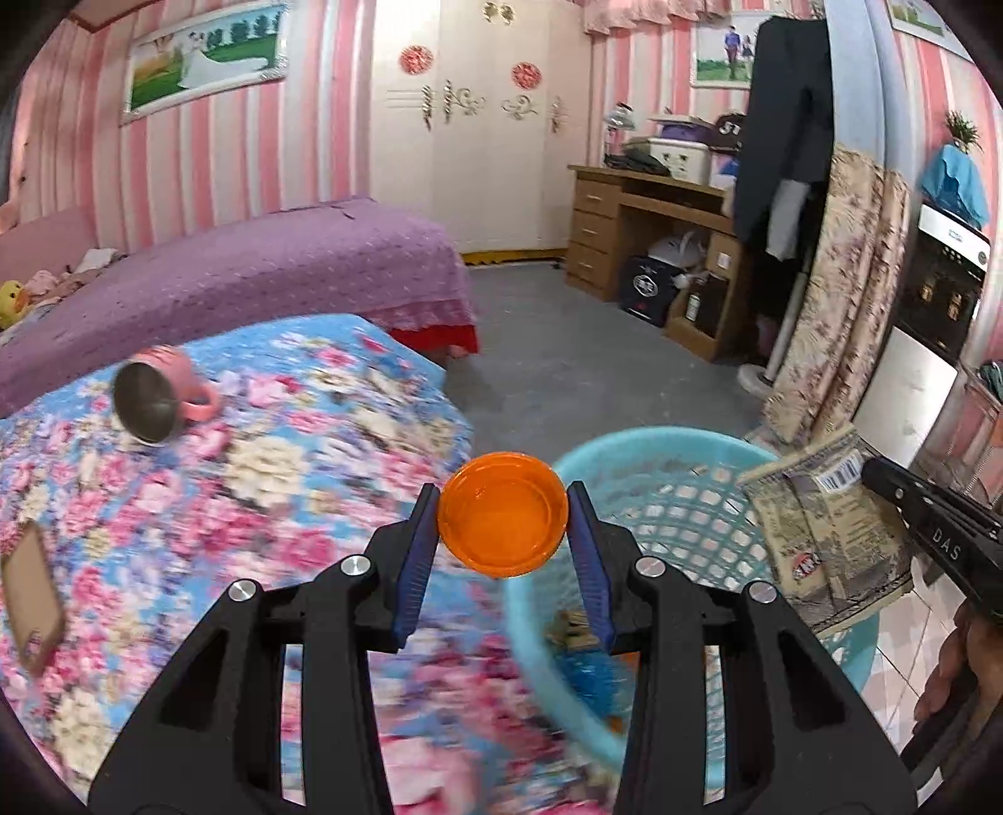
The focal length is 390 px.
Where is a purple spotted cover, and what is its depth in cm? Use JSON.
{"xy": [367, 259], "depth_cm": 89.6}
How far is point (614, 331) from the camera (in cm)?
171.4
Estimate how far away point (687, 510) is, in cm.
29.7
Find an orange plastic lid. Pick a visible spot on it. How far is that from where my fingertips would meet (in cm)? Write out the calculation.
Where the fingertips would meet: pixel (500, 500), depth ≈ 13.1 cm
Orange plastic lid: pixel (503, 510), depth ≈ 11.4 cm
Forward = object depth - fingertip depth = 11.4 - 13.1 = -1.7 cm
Right of the fingertips ≈ 0.1 cm
Down from the fingertips ≈ -0.1 cm
Distance = sqrt(forward^2 + right^2 + down^2) = sqrt((-1.7)^2 + 0.1^2 + (-0.1)^2) = 1.7 cm
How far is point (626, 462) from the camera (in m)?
0.27
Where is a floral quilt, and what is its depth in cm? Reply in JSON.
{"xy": [329, 437], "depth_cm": 24.9}
